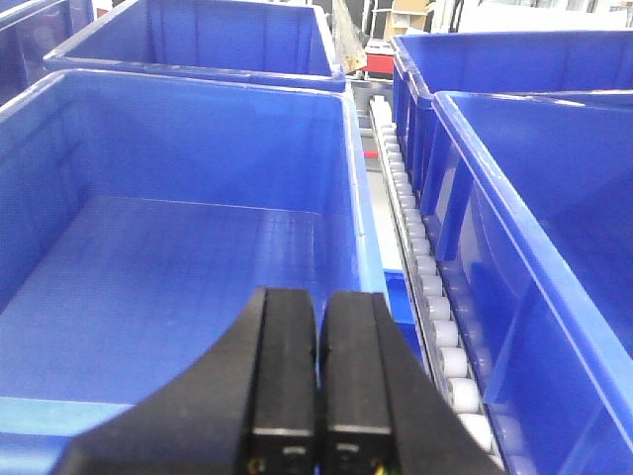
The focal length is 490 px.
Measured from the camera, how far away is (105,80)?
0.53 m

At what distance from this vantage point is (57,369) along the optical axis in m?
0.40

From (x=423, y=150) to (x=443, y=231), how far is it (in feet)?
0.54

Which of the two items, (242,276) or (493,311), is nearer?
(493,311)

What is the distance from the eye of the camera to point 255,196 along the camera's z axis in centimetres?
61.1

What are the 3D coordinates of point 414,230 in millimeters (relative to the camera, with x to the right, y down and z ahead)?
(147, 19, 648)

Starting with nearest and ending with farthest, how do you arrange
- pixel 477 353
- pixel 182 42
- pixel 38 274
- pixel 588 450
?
pixel 588 450 < pixel 477 353 < pixel 38 274 < pixel 182 42

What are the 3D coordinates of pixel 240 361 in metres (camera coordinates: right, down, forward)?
(-0.011, 0.026, 0.087)

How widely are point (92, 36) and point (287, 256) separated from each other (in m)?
0.42

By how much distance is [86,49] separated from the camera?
0.65 metres

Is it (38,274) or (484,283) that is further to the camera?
(38,274)

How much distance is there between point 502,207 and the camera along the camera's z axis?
1.225 feet

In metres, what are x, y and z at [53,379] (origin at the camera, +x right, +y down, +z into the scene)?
(-0.200, 0.131, 0.392)

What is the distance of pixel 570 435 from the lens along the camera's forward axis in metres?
0.29

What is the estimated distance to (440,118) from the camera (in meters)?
0.54

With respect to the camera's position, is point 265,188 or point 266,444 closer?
point 266,444

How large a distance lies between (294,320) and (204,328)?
14.32 inches

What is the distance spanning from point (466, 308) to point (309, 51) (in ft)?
2.22

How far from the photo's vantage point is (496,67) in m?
0.89

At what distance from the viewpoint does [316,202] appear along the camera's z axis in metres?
0.61

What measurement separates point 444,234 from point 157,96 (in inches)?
13.97

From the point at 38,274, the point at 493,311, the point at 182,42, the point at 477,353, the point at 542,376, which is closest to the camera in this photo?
the point at 542,376

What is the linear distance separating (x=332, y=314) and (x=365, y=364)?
1.8 centimetres
